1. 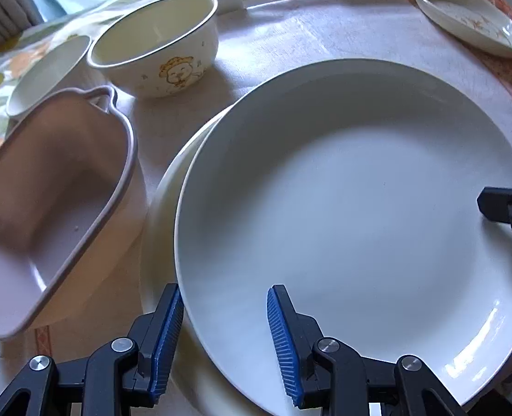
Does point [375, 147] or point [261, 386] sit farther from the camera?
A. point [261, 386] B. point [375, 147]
B.
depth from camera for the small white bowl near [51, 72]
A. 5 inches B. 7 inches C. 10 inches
C.
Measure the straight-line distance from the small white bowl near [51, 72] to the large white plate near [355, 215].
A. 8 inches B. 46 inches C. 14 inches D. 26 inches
C.
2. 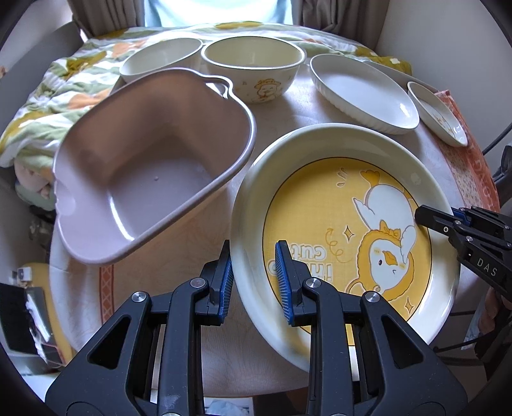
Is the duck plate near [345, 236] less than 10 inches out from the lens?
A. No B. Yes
B.
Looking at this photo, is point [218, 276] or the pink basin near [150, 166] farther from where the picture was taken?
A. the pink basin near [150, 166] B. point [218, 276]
A.
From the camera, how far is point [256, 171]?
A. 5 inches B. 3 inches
A.
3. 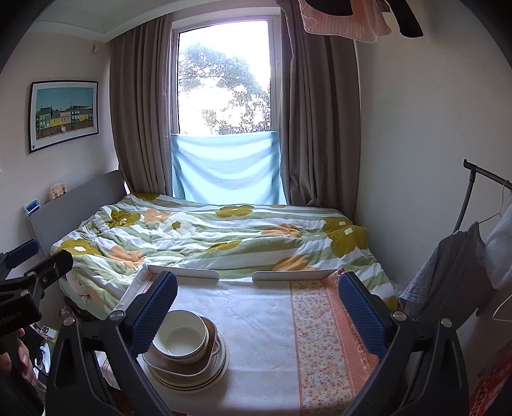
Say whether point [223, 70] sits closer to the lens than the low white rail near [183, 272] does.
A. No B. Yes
A.
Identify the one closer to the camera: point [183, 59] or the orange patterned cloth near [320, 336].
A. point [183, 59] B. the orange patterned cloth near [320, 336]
B.
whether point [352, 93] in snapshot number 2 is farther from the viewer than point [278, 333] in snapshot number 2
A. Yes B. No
A.
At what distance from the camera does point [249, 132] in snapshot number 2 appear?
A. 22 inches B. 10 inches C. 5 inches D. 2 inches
C.
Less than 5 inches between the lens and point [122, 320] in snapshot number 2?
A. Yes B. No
A.
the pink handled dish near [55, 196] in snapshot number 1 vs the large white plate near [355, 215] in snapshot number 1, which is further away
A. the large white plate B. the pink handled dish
B.
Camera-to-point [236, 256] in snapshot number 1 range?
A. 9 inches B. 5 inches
B.
